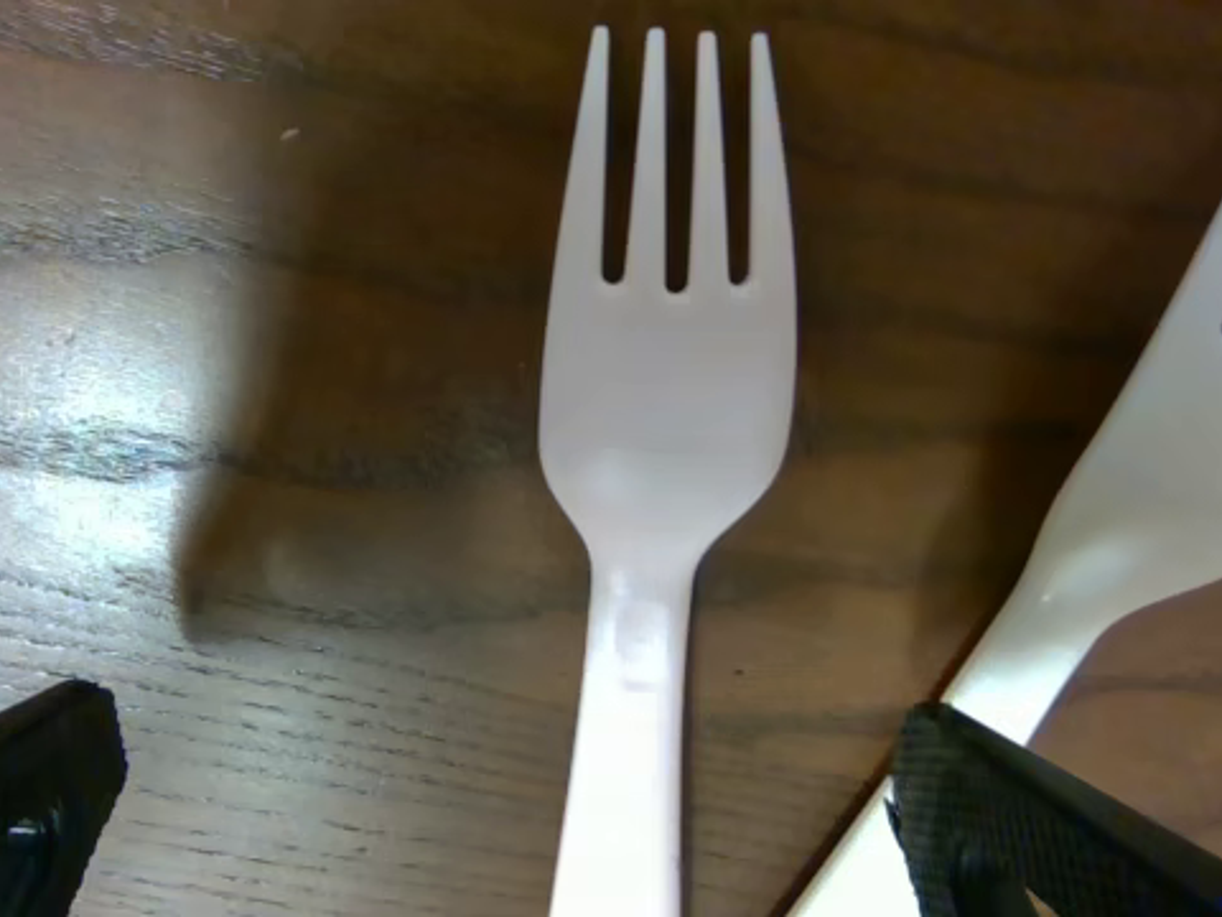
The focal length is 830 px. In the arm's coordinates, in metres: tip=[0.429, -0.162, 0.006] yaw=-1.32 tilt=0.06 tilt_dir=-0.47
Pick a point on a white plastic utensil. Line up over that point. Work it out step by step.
White plastic utensil: at (668, 373)
Spot straight below the gripper: (493, 666)
Error right in the picture ≈ 0.018 m
Error up in the picture ≈ 0.044 m
Picture right, in the arm's axes = (cos(yaw), sin(yaw)) = (cos(-1.32), sin(-1.32)) = (0.248, -0.969)
Picture up, in the arm's axes = (-sin(yaw), cos(yaw)) = (0.969, 0.248)
Move = error right * picture right + error up * picture up = 0.018 * (0.248, -0.969) + 0.044 * (0.969, 0.248) = (0.047, -0.007) m
Goal = tip + move = (0.429, -0.162) + (0.047, -0.007) = (0.476, -0.169) m
Distance to move = sqrt(0.047^2 + (-0.007)^2) = 0.048 m
Lined up before moving (within 0.02 m)? 0.048 >= 0.02, so no
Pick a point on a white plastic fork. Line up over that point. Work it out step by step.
White plastic fork: at (1195, 485)
Spot straight below the gripper: (493, 666)
Error right in the picture ≈ 0.075 m
Error up in the picture ≈ 0.032 m
Picture right, in the arm's axes = (cos(yaw), sin(yaw)) = (cos(-1.32), sin(-1.32)) = (0.248, -0.969)
Picture up, in the arm's axes = (-sin(yaw), cos(yaw)) = (0.969, 0.248)
Move = error right * picture right + error up * picture up = 0.075 * (0.248, -0.969) + 0.032 * (0.969, 0.248) = (0.050, -0.065) m
Goal = tip + move = (0.429, -0.162) + (0.050, -0.065) = (0.479, -0.227) m
Distance to move = sqrt(0.050^2 + (-0.065)^2) = 0.082 m
Lined up before moving (within 0.02 m)? 0.082 >= 0.02, so no
